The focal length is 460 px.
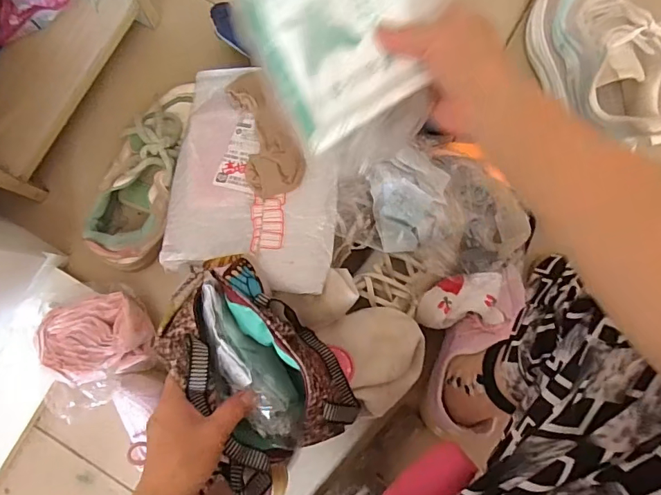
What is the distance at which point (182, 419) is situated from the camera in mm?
352

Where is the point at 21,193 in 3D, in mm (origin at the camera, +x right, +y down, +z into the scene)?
(-381, -66, 542)

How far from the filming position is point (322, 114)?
0.348 metres

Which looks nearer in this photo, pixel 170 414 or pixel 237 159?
pixel 170 414

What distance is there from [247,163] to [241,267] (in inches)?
5.27

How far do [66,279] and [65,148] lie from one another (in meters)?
0.179

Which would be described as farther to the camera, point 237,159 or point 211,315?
point 237,159

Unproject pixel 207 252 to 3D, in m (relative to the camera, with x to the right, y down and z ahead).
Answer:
(-0.125, 0.005, 0.464)

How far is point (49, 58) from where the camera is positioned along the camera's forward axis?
56.6 cm

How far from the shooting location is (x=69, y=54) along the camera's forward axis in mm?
569

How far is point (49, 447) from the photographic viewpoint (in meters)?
0.553

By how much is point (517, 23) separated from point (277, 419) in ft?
1.966

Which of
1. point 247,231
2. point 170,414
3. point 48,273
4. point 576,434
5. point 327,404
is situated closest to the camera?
point 576,434

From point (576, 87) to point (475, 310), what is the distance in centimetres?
28.8

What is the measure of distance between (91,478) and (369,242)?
45.1cm

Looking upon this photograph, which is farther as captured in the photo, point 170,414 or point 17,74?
point 17,74

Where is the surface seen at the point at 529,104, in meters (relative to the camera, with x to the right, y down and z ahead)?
(0.116, -0.084, 0.281)

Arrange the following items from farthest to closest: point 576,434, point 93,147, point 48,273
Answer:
point 93,147
point 48,273
point 576,434

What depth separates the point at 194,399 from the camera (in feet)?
1.238

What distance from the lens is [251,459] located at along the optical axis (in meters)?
0.377

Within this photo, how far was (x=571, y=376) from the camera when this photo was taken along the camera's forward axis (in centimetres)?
30.1

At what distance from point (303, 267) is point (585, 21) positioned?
0.445 metres

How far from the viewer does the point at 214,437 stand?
0.353 m
